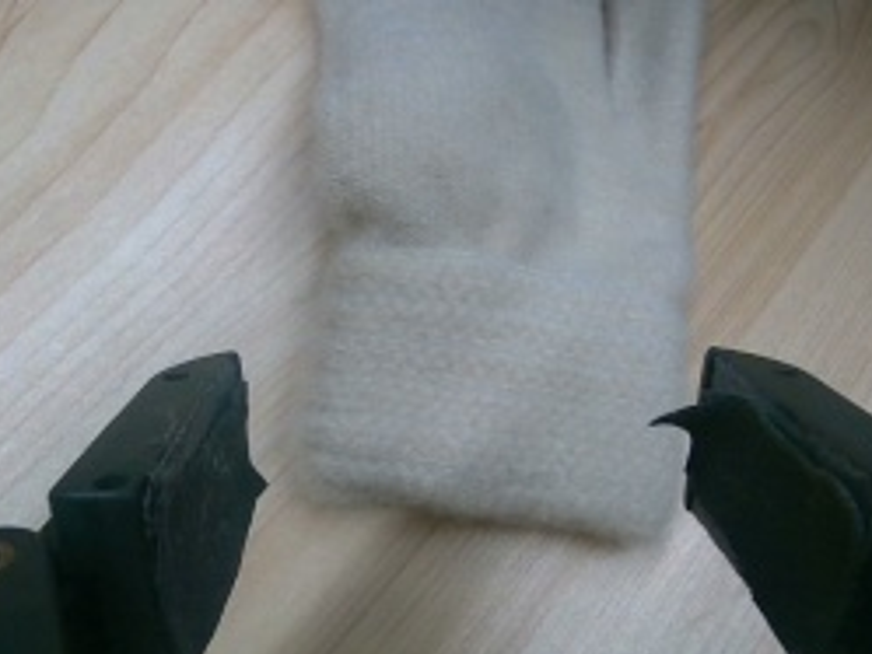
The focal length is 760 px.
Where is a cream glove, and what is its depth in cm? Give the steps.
Pixel: (506, 110)
Opposite edges: (329, 259), (693, 272)
Size in pixels = √((693 - 329)² + (272 - 259)²) = 364 px
Physical size ≈ 8.7 cm
Depth = focal length · physical size / size in pixels = 760 · 8.7 / 364 = 18.2 cm
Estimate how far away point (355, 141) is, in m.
0.163
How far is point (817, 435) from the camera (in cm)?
8.0
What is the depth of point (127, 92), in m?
0.172
